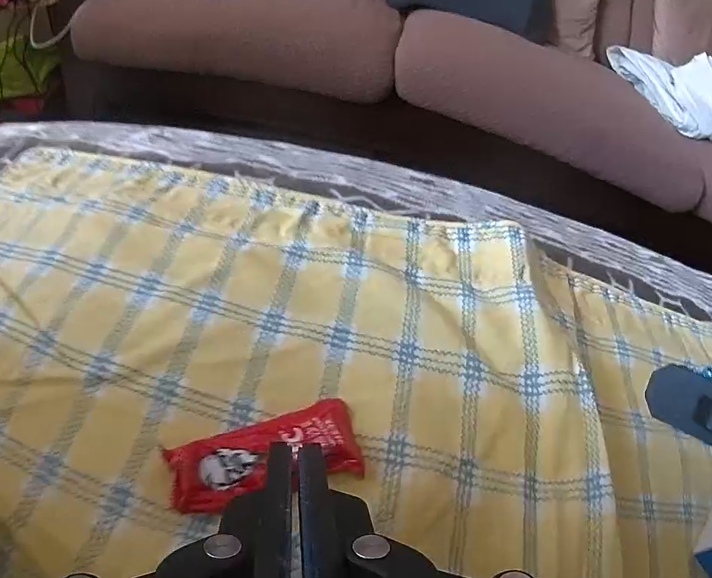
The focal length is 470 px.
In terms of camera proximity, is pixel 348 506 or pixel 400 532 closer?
pixel 348 506

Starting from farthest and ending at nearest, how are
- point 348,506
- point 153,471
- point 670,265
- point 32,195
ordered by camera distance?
1. point 670,265
2. point 32,195
3. point 153,471
4. point 348,506

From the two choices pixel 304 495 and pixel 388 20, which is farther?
pixel 388 20

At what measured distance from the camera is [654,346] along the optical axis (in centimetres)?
24.3

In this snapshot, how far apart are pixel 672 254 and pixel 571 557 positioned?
0.906 m

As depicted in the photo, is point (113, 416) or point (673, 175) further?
point (673, 175)

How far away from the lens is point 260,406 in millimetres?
167

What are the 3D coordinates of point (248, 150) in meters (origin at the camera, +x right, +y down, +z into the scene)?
(-0.070, -0.095, 0.302)

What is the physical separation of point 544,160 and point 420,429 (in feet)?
2.358

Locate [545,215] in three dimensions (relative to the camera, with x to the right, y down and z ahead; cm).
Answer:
(14.0, -5.5, 32.1)

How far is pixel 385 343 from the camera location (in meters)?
0.200

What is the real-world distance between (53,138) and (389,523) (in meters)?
0.337

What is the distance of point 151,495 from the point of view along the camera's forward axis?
131mm

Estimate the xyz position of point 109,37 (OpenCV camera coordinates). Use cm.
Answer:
(-43.0, -48.0, 68.3)

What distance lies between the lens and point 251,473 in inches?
5.60

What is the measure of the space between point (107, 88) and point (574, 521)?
992 millimetres

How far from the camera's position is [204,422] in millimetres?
157

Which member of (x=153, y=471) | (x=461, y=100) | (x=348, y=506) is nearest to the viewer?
(x=348, y=506)

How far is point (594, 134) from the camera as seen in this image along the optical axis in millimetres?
713

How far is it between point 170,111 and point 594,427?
0.876 meters

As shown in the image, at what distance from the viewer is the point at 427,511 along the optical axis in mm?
148

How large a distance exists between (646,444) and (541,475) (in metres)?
0.074

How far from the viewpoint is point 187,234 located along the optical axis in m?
0.225
